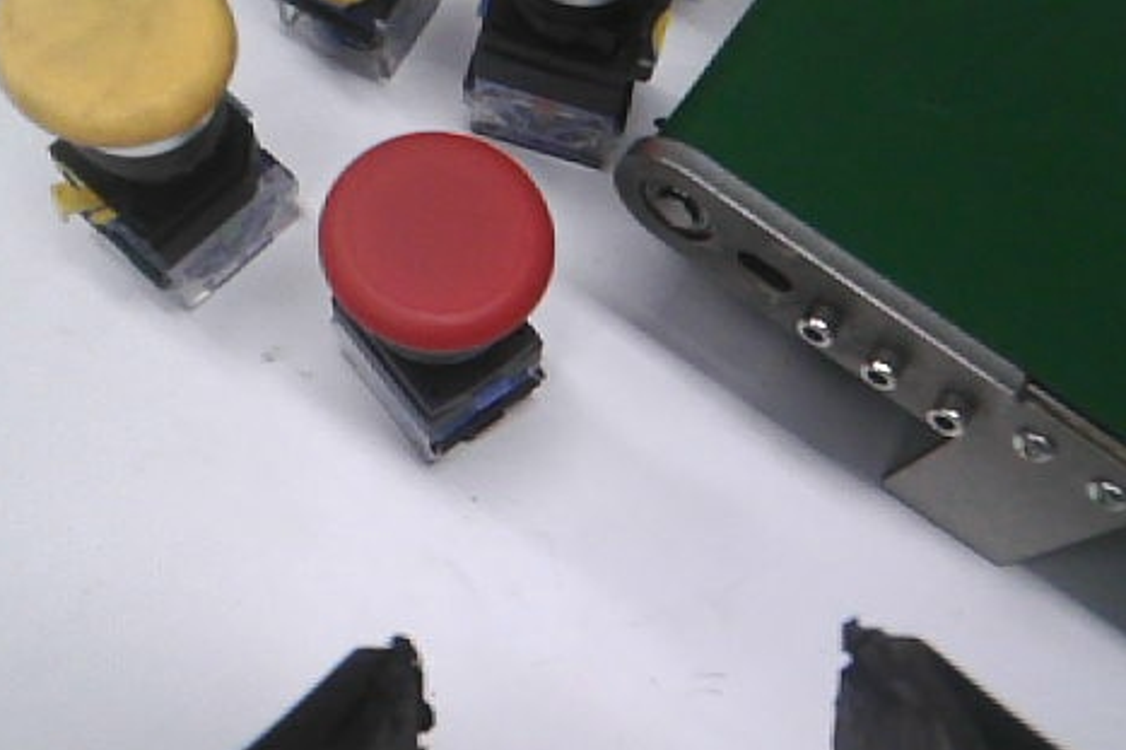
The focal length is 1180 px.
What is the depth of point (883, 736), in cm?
11.0
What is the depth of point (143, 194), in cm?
22.4
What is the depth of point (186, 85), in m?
0.192
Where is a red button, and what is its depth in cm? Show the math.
Location: (437, 223)
Opposite edges: (319, 243), (553, 243)
Size in pixels = 553 − 319 = 234 px
True size ≈ 3.8 cm
Depth = focal length × true size / size in pixels = 1180 × 3.8 / 234 = 19.2 cm
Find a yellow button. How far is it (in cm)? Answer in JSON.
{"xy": [109, 27], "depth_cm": 19.2}
